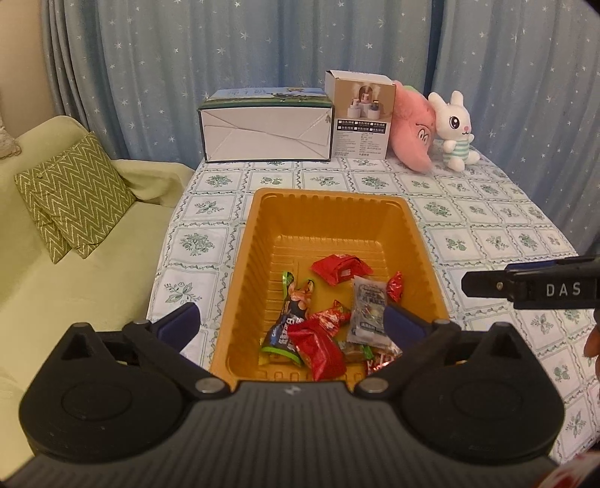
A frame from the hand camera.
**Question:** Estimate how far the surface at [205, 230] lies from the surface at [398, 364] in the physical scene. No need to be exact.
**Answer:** About 0.39 meters

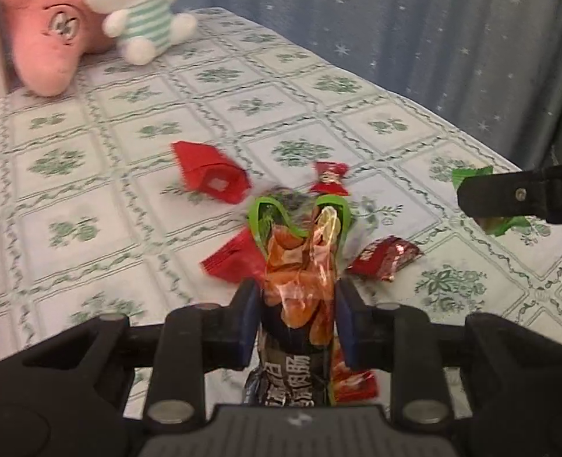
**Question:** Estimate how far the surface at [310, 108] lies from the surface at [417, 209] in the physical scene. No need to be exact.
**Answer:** About 0.17 meters

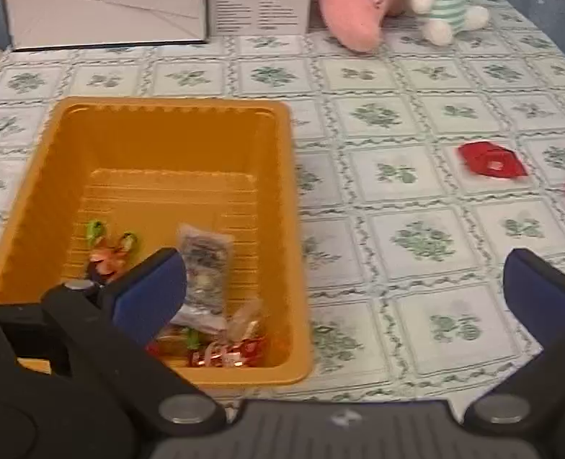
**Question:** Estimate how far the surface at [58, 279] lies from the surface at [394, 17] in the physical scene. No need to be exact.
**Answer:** About 0.60 meters

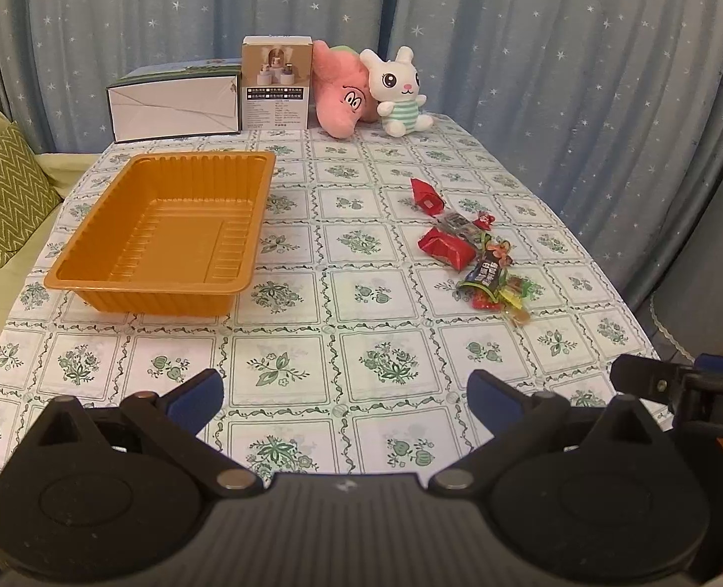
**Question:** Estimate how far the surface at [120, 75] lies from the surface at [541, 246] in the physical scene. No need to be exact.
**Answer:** About 1.24 meters

